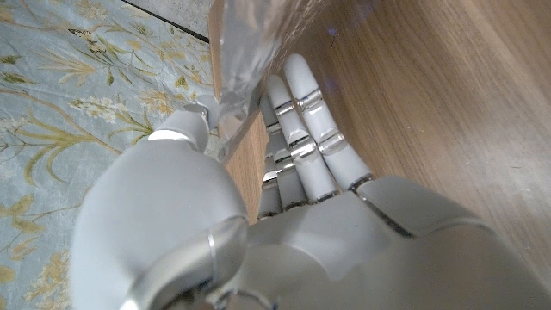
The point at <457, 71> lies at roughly 10in from the camera.
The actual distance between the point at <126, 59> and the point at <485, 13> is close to 31in.
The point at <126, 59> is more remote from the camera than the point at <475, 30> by 13in.
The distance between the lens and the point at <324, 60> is 16in.
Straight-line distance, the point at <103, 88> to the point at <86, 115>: 4in.
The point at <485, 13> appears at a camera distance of 9in.
